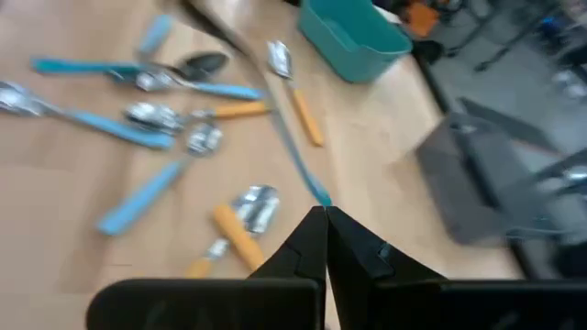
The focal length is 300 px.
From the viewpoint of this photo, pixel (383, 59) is 49 centimeters away.
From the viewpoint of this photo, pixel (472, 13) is 346 centimeters away.
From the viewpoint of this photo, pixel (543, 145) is 316 centimeters away.
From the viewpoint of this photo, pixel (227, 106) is 38 centimeters away.
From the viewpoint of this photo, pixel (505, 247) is 46 centimeters away.
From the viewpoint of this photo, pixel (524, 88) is 380 centimeters away.
